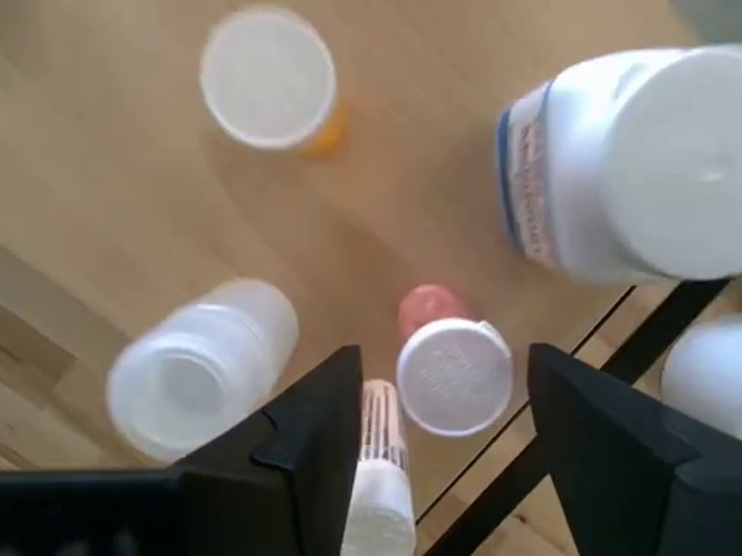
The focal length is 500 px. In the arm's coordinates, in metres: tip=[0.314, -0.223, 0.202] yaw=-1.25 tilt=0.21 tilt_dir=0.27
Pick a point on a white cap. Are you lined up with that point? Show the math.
White cap: pixel (453, 372)
Going straight down, the gripper lands at: (452, 363)
Gap right in the picture ≈ -0.001 m
Gap up in the picture ≈ 0.000 m
Picture right, in the arm's axes = (cos(yaw), sin(yaw)) = (cos(-1.25), sin(-1.25)) = (0.315, -0.949)
Picture up, in the arm's axes = (-sin(yaw), cos(yaw)) = (0.949, 0.315)
Move = gap right × picture right + gap up × picture up = -0.001 × (0.315, -0.949) + 0.000 × (0.949, 0.315) = (0.000, 0.001) m
Goal = tip + move = (0.314, -0.223) + (0.000, 0.001) = (0.314, -0.222) m
Length of the move = √(0.000² + 0.001²) = 0.001 m
Lined up (within 0.02 m)? 0.001 < 0.02, so yes
